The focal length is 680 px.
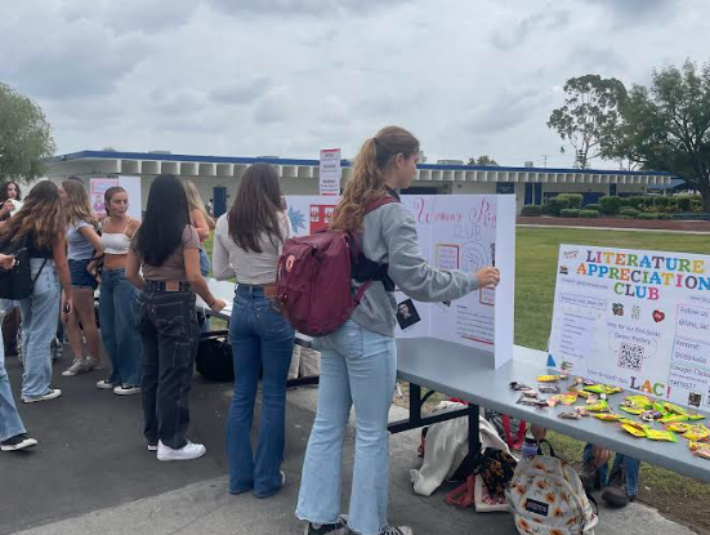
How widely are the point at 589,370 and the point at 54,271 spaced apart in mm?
4010

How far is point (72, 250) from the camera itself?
19.3 ft

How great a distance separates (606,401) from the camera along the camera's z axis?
2.90m

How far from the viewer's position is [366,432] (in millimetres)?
3055

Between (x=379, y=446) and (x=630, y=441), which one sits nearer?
(x=630, y=441)

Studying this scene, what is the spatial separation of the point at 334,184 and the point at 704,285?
4.05 metres

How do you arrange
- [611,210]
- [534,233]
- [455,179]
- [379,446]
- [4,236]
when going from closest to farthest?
1. [379,446]
2. [4,236]
3. [534,233]
4. [611,210]
5. [455,179]

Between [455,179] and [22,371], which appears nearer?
[22,371]

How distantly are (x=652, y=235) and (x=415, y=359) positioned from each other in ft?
103

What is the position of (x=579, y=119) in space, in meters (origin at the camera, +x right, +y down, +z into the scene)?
(24.00, -15.91, 74.00)

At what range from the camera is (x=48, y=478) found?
12.9 feet

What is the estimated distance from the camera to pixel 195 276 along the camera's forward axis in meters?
4.02

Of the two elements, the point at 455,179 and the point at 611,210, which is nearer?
the point at 611,210

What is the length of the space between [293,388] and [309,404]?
185 millimetres

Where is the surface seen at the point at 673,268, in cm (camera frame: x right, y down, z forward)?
(131, 0, 287)

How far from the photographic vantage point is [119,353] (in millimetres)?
5600

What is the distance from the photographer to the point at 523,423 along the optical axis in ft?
13.8

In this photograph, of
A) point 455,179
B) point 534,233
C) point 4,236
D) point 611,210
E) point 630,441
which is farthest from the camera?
point 455,179

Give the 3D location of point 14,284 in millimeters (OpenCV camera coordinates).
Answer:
(-2505, 124, 4904)

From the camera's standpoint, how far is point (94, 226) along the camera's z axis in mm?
6093

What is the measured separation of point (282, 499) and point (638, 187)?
69324 millimetres

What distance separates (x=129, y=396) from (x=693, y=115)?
4974 cm

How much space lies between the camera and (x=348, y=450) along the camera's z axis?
14.5ft
